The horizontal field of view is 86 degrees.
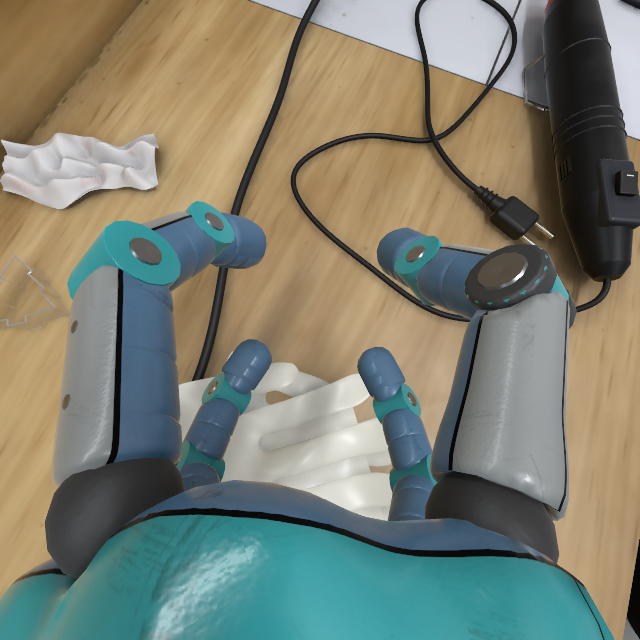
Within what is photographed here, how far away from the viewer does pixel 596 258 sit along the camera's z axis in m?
0.21

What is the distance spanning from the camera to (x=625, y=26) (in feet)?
1.00

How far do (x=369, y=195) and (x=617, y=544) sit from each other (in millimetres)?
265

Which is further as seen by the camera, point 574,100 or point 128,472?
point 574,100

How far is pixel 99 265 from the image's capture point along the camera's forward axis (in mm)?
59

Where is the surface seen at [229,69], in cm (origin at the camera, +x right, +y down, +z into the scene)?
(-7.4, -20.5, 28.0)

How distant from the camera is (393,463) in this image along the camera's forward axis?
119 mm

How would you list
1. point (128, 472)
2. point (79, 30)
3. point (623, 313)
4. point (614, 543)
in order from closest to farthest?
point (128, 472) < point (614, 543) < point (623, 313) < point (79, 30)

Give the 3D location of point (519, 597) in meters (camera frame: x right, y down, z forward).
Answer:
(0.018, 0.025, 0.031)

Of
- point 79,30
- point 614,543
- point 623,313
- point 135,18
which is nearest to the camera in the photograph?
point 614,543

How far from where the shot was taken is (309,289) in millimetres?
232

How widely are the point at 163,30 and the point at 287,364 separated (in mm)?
304

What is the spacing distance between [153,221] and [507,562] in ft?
0.27

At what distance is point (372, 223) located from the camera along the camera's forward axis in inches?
9.70

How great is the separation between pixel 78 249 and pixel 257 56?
211 millimetres

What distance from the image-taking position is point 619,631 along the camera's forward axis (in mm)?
186

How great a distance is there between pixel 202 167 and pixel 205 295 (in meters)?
0.10

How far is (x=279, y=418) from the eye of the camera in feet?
0.65

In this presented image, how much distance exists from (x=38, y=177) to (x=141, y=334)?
27.8 cm

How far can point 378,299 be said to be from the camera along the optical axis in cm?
23.1

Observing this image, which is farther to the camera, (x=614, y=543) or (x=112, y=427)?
(x=614, y=543)

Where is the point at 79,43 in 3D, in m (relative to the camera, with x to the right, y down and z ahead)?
(-0.186, -0.214, 0.264)
